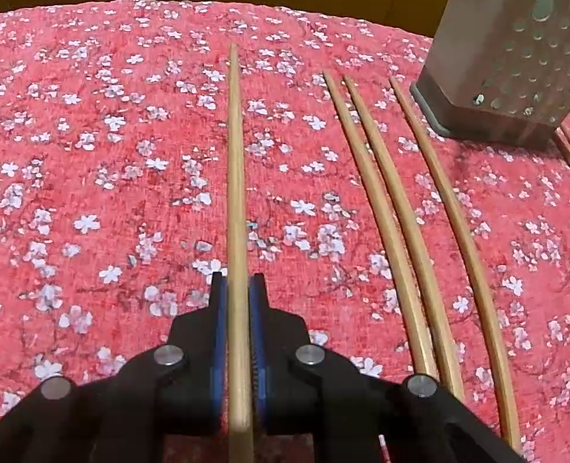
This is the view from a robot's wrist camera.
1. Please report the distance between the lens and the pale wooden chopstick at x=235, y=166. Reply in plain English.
The depth is 6.3 inches.
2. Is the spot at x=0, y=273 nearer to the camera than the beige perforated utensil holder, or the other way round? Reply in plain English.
Looks like the spot at x=0, y=273.
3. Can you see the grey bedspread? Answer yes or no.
no
